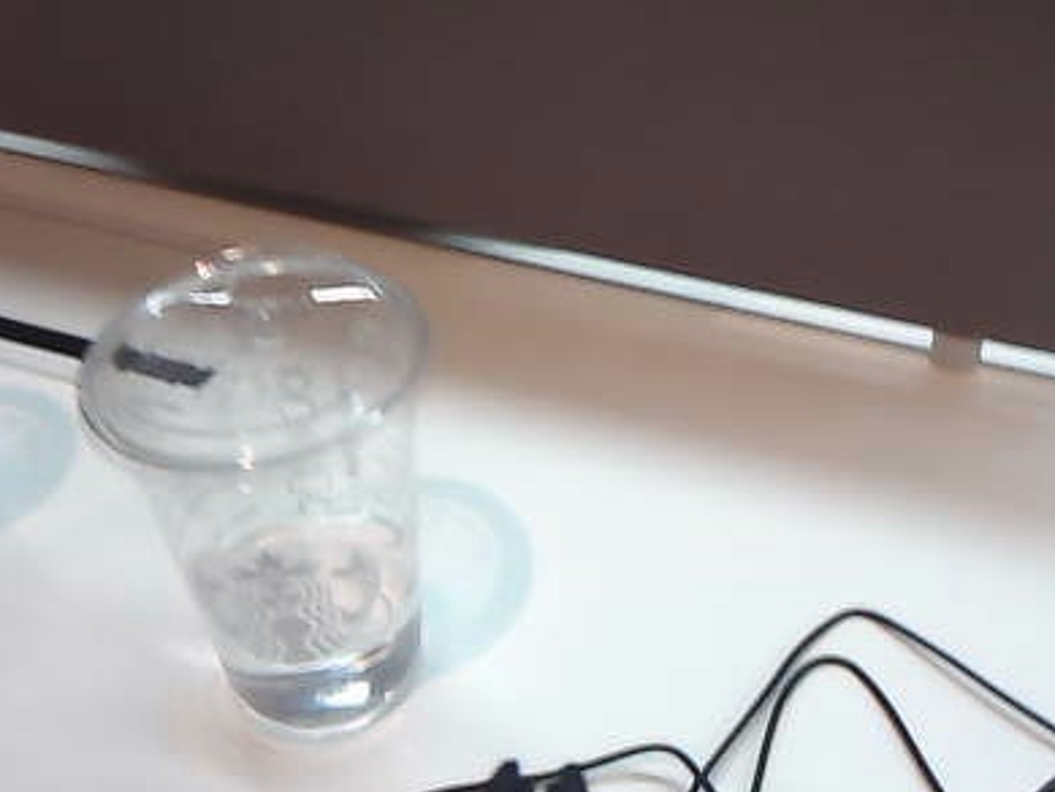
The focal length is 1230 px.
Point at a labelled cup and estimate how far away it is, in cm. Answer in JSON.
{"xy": [250, 389], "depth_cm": 34.0}
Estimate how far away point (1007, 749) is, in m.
0.419
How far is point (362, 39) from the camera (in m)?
0.553
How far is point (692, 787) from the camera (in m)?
0.400
